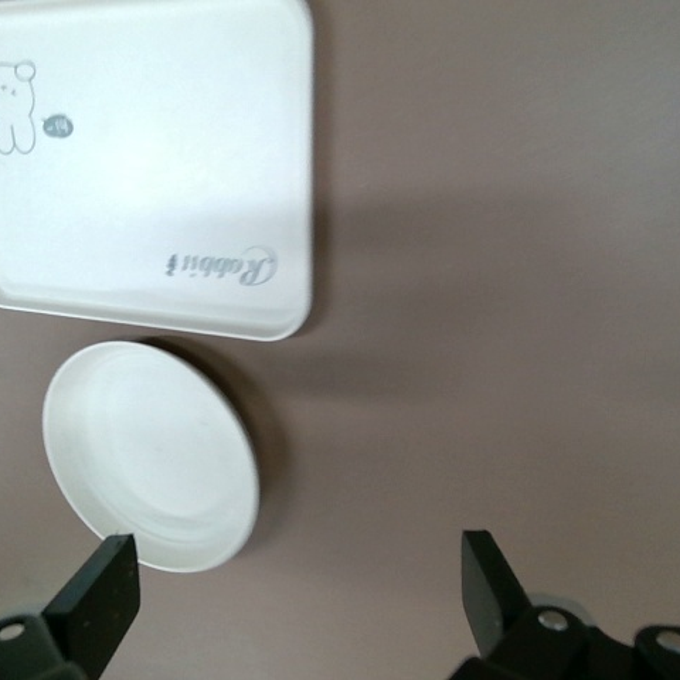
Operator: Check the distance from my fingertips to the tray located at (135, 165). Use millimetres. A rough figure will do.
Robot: 317 mm
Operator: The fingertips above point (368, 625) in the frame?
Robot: yes
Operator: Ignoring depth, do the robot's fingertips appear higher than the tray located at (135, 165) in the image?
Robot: no
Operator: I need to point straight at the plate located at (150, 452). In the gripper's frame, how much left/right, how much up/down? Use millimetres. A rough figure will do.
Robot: left 142 mm; down 66 mm
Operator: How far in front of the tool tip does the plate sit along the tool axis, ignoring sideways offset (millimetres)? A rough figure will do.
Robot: 289 mm
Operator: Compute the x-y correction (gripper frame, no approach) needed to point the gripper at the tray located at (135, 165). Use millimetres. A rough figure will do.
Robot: left 129 mm; up 158 mm
